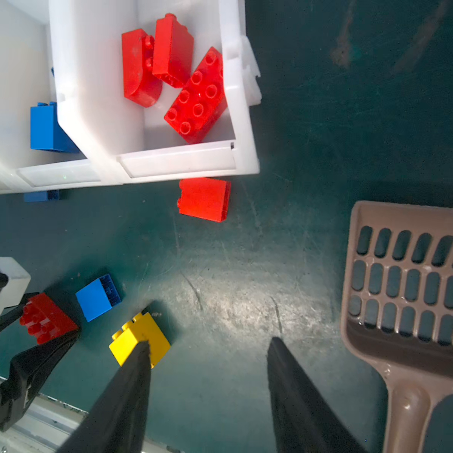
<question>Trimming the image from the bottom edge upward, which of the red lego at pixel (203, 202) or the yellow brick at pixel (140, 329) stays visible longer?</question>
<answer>the red lego</answer>
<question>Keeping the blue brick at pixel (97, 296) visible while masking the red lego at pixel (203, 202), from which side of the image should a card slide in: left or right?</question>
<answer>right</answer>
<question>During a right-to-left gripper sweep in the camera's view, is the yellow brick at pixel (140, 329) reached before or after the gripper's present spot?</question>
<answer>after</answer>
